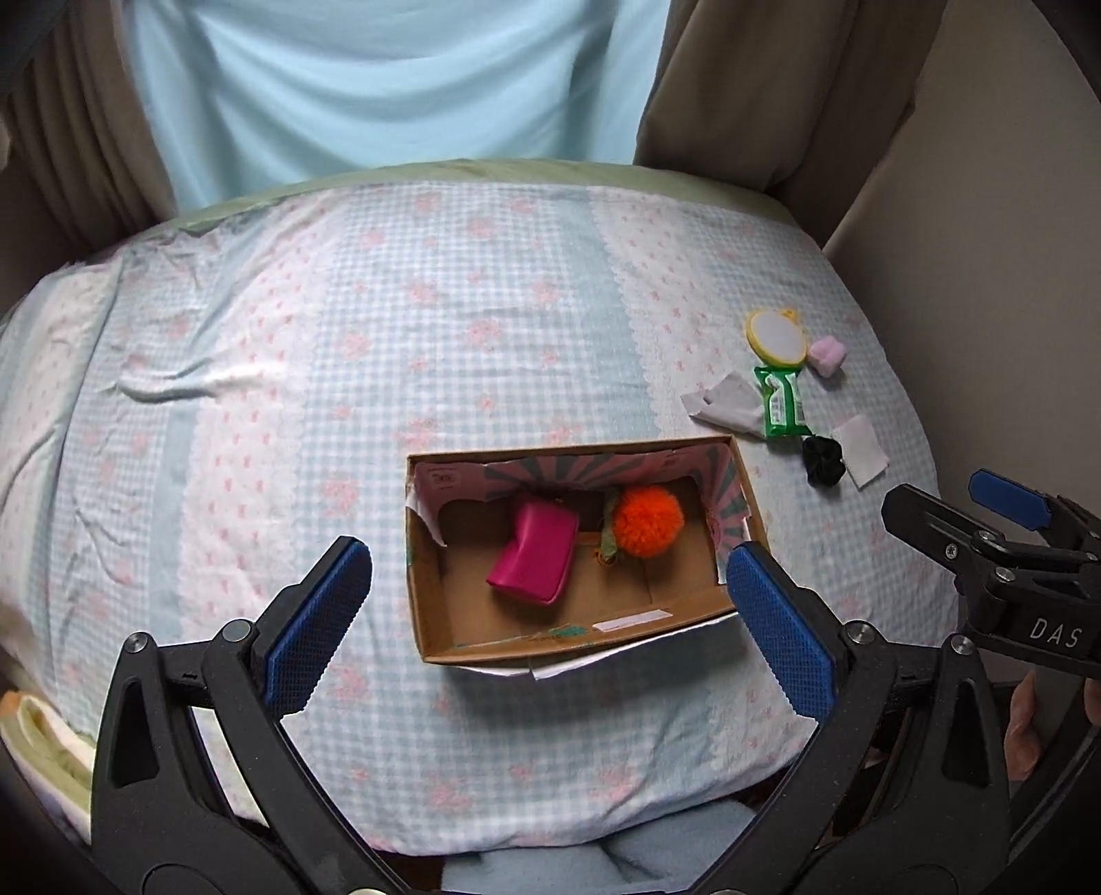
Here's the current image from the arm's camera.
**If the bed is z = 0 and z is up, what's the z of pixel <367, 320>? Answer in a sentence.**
Measured up from the bed, pixel <367, 320> is at 0.0cm.

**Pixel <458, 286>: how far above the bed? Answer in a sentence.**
Relative to the bed, the height of pixel <458, 286> is 0.0cm.

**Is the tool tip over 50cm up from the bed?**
Nope.

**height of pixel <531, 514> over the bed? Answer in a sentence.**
Pixel <531, 514> is 4.7cm above the bed.

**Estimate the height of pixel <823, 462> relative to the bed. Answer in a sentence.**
Pixel <823, 462> is 2.9cm above the bed.

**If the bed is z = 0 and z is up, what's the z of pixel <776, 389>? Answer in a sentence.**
Pixel <776, 389> is 2.7cm above the bed.

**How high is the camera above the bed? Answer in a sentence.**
The lens's height over the bed is 43.7cm.

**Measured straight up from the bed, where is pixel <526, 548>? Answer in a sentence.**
Pixel <526, 548> is 5.0cm above the bed.

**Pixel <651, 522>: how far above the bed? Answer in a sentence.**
Relative to the bed, the height of pixel <651, 522> is 5.7cm.

